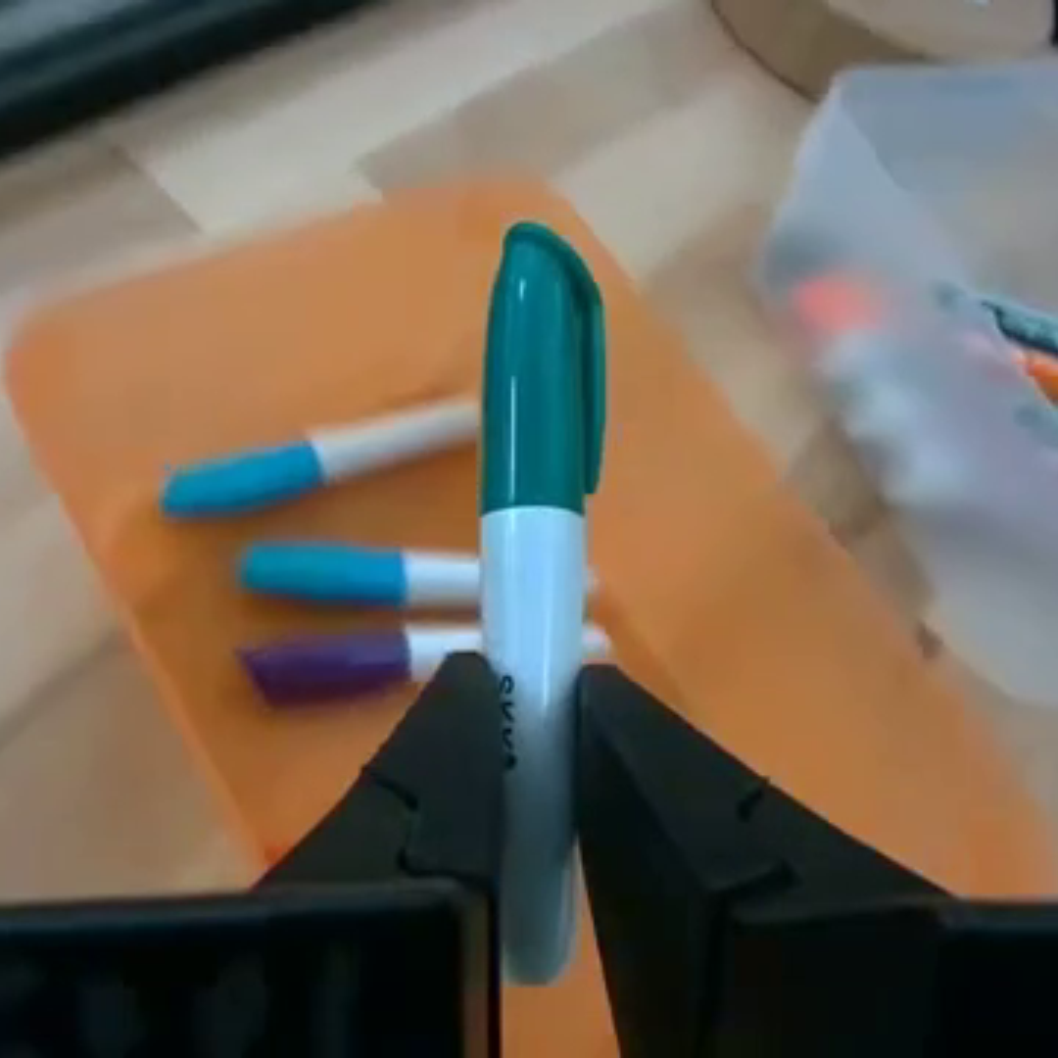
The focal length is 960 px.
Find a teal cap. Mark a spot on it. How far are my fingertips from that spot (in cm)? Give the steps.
Where the fingertips would meet: pixel (549, 703), depth: about 11.0 cm
Teal cap: pixel (542, 424), depth: about 10.5 cm
Forward = object depth - fingertip depth = 10.5 - 11.0 = -0.5 cm
Right of the fingertips: about -0.1 cm
Down from the fingertips: about -3.1 cm
Straight-line distance = sqrt(forward^2 + right^2 + down^2) = sqrt((-0.5)^2 + (-0.1)^2 + (-3.1)^2) = 3.1 cm
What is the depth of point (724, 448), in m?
0.26
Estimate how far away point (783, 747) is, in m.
0.22
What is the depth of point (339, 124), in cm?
28.4
